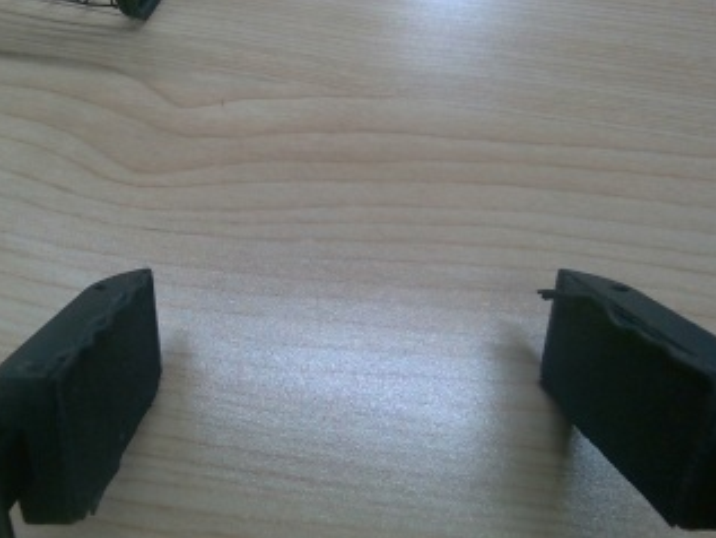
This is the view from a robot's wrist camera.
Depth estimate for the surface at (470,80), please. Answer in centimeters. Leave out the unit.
14.9
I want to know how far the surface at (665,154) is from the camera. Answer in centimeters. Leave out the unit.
14.1
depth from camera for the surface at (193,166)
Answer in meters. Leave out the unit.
0.126
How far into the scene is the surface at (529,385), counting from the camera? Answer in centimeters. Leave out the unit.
10.6
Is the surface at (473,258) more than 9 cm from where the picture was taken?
Yep.
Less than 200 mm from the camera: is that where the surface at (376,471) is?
Yep.
